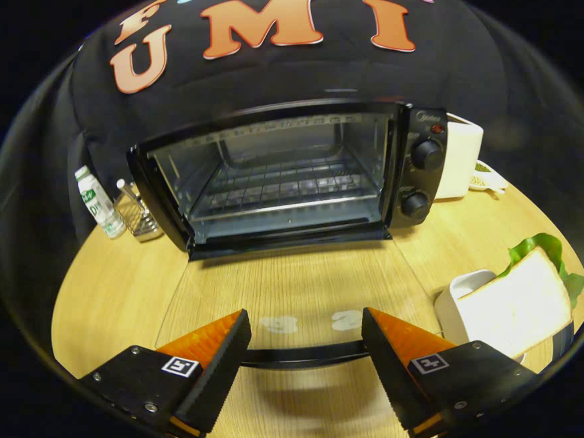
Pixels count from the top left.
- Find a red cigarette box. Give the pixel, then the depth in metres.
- This photo doesn't show any red cigarette box.
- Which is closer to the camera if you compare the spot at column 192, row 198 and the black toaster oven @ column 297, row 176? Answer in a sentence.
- The nearer one is the spot at column 192, row 198.
